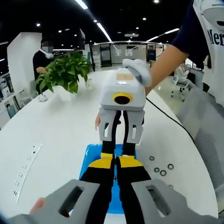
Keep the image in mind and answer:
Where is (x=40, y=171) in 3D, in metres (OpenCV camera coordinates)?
(-0.227, 0.188, 0.203)

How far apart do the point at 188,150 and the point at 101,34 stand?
227.77 inches

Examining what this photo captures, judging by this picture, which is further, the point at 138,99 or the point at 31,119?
the point at 31,119

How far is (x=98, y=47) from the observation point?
5095 mm

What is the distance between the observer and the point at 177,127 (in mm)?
329

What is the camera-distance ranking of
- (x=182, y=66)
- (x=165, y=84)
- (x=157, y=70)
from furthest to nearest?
(x=165, y=84)
(x=182, y=66)
(x=157, y=70)

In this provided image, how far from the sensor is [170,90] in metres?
2.575

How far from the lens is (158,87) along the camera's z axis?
292.7cm

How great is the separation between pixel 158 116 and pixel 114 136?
0.305 metres

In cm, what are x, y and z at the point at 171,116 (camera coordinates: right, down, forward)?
(27.6, 2.0, 39.3)

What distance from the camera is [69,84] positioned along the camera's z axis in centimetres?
53.5

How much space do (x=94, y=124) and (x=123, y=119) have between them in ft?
0.395

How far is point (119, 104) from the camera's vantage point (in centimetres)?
15.6

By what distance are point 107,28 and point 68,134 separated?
5.077 meters

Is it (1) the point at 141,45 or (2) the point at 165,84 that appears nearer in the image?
(2) the point at 165,84

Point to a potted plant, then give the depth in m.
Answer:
(64, 70), 0.466 m

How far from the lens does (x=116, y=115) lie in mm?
183

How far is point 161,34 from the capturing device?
3.541 meters
